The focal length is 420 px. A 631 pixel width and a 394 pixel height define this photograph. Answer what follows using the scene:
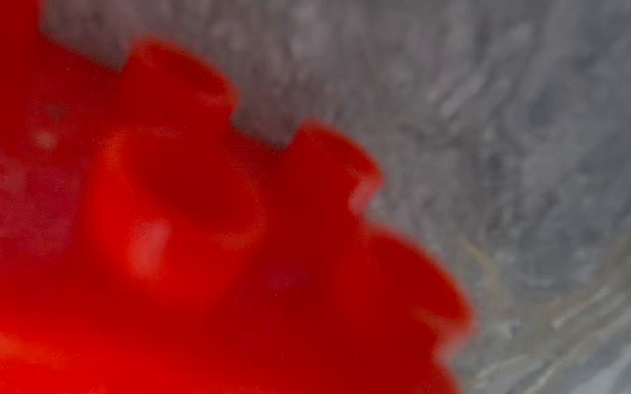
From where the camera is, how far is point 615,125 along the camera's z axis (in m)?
0.059

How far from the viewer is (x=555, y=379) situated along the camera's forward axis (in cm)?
9.0

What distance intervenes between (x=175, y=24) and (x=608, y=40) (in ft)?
0.143

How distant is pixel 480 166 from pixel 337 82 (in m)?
0.022

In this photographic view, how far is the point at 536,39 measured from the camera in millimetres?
50

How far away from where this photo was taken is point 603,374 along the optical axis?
0.093m

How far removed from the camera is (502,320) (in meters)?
0.076

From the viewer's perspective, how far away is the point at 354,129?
5.0 cm

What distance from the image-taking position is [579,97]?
55 millimetres

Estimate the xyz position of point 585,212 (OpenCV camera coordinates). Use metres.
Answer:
(0.035, 0.003, 0.066)

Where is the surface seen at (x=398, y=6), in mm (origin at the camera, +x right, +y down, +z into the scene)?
(7, -16, 44)

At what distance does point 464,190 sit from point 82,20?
0.153 ft

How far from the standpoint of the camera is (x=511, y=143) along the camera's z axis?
0.184 feet

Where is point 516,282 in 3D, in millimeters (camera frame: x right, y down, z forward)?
(29, 13, 71)

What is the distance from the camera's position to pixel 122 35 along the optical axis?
3.8 centimetres

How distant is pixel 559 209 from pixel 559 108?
1.5 centimetres
